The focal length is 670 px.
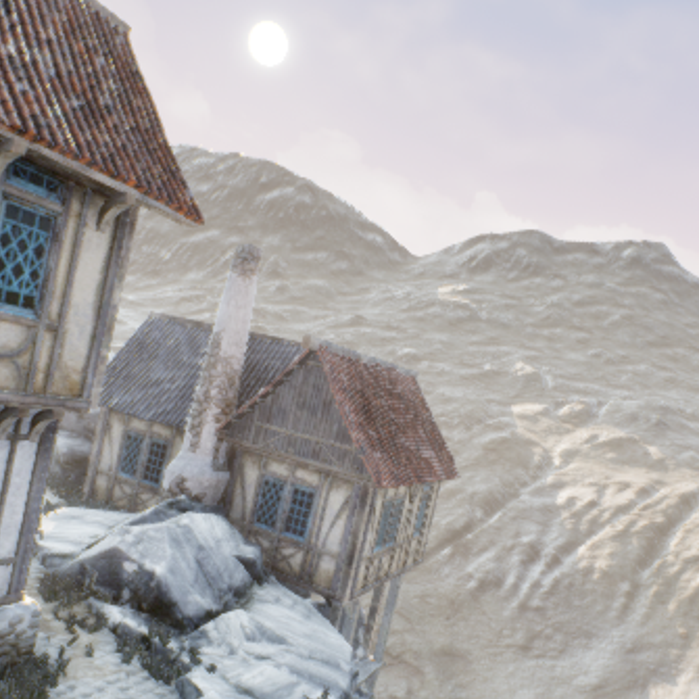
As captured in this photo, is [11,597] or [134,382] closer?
[11,597]

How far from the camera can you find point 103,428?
20.0m

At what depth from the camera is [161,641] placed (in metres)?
10.9

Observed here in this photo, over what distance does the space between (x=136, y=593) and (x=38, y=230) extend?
23.4 feet

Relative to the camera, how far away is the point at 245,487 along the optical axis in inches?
673

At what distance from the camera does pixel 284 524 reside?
1650 cm

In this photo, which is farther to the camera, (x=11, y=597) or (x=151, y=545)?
(x=151, y=545)

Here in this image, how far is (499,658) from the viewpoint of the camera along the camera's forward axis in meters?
33.4

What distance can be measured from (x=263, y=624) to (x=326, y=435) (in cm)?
530

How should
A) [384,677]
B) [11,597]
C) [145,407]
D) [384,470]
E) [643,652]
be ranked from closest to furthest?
1. [11,597]
2. [384,470]
3. [145,407]
4. [384,677]
5. [643,652]

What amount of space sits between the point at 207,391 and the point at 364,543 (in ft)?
18.3

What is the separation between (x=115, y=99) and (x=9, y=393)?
14.8 feet

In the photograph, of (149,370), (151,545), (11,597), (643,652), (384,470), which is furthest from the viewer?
(643,652)

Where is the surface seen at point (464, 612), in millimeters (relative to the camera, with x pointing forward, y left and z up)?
(36645, -6607, -15243)

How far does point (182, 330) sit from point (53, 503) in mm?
6444

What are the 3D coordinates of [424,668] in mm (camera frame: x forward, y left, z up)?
(31999, -3807, -16250)

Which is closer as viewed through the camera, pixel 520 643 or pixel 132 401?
pixel 132 401

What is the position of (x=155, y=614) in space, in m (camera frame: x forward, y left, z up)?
(11.89, 3.55, -4.92)

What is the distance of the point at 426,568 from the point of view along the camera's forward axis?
40051 millimetres

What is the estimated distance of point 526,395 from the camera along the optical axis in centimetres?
7168

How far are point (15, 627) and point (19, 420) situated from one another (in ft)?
9.88

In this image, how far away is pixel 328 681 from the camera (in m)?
10.6

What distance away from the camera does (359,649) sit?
64.9ft
